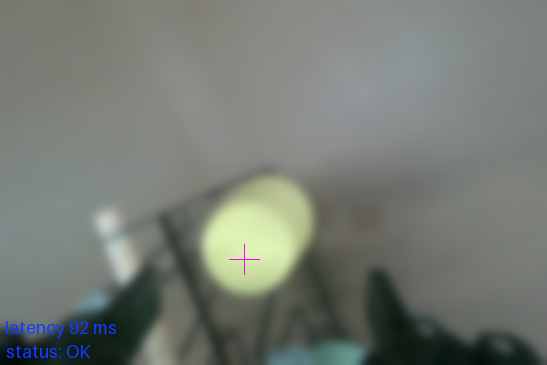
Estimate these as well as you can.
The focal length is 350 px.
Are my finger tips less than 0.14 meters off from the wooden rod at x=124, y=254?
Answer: yep
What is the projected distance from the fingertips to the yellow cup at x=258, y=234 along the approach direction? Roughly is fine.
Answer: 0.04 meters
